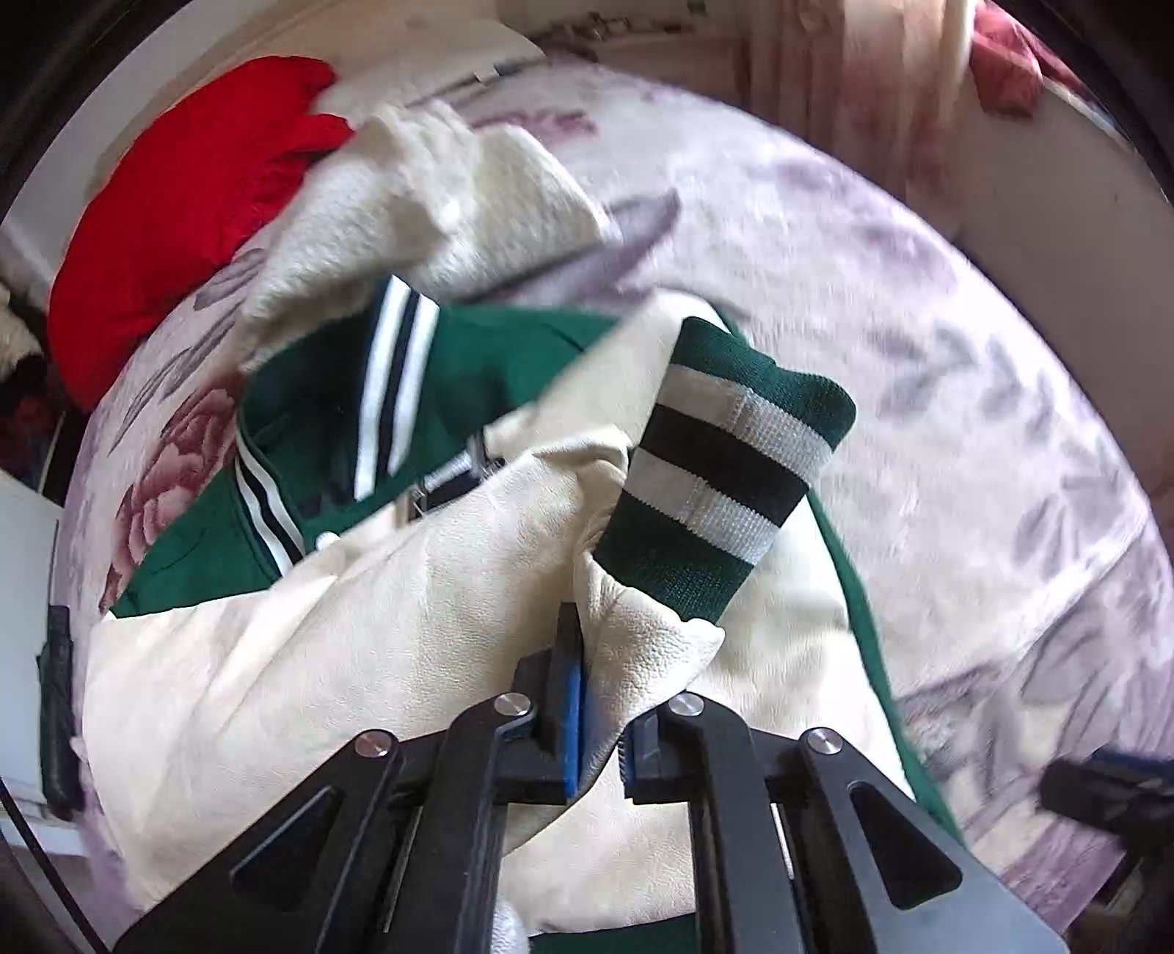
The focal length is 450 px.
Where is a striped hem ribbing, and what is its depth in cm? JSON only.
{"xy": [739, 435], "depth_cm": 8.5}
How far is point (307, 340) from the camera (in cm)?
24.3
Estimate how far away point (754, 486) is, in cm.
8.7
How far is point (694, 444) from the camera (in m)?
0.090
